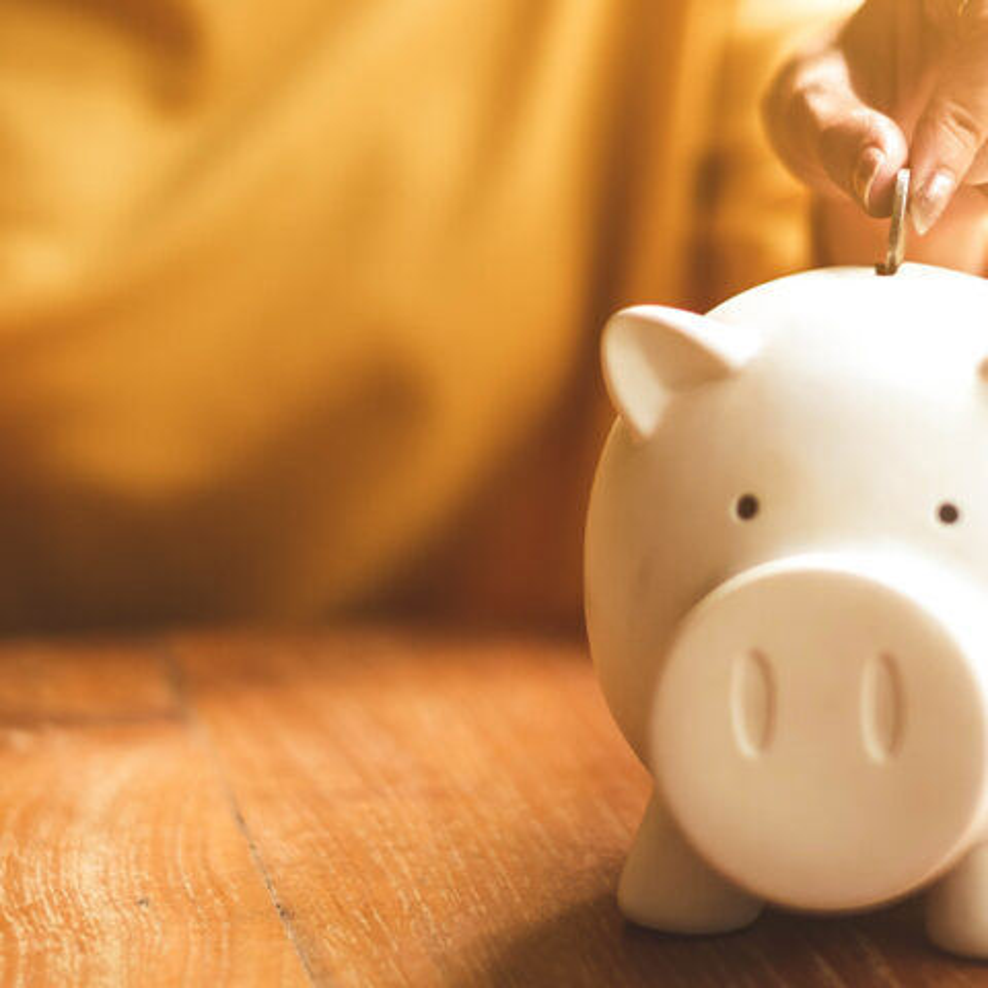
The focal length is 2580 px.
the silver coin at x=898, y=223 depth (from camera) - 18.6 in
